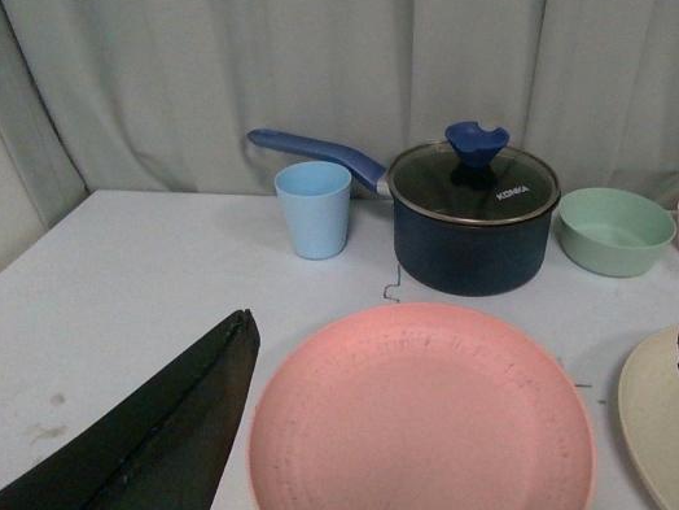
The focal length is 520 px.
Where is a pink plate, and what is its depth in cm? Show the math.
Location: (412, 405)
Opposite edges: (257, 406), (583, 406)
Size in pixels = 583 - 257 = 326 px
Physical size ≈ 22.3 cm
Depth = focal length * physical size / size in pixels = 520 * 22.3 / 326 = 35.6 cm
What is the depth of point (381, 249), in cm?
56.4
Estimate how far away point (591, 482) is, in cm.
30.8
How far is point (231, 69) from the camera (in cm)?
53.9
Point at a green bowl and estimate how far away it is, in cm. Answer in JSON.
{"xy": [616, 231], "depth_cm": 59.3}
